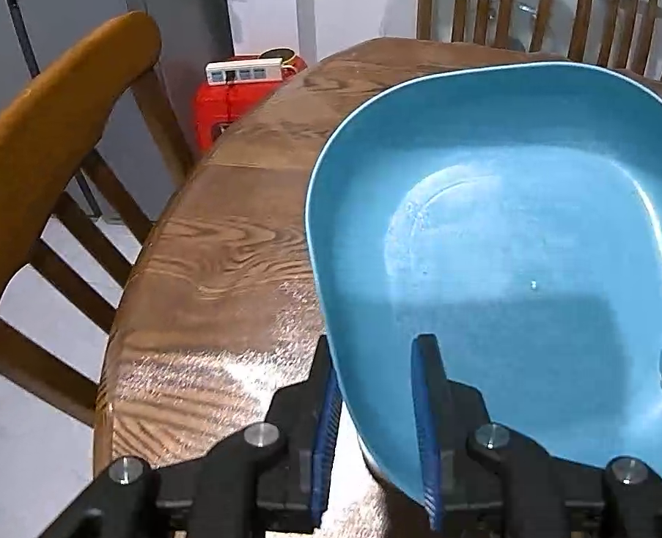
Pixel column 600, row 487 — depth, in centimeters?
6.1
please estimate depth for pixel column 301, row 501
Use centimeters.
6.8
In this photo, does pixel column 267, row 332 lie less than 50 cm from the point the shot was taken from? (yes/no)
Yes
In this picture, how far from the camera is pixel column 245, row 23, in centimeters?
125.2
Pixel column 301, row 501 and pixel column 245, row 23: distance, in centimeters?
145.7
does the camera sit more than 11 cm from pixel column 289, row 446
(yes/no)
No
